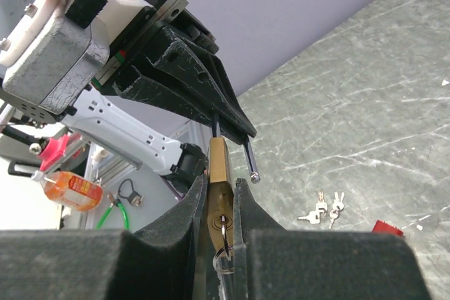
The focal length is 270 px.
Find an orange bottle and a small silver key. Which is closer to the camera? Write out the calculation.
Orange bottle: pixel (70, 190), depth ≈ 81.7 cm
Small silver key: pixel (334, 214), depth ≈ 44.7 cm
Compare the depths: 44.7 < 81.7
Answer: small silver key
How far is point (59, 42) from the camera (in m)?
0.107
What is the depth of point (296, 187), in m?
0.514
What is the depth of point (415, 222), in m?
0.377
